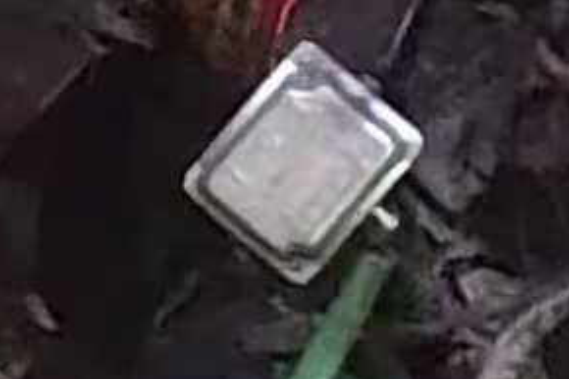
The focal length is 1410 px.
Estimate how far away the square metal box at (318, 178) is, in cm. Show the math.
Endpoints: (370, 88), (239, 244)
Physical size ~ 9.1 cm
Size in pixels = sqrt((370 - 239)**2 + (244 - 88)**2) = 204 px
Distance = focal length * physical size / size in pixels = 1410 * 9.1 / 204 = 62.9 cm
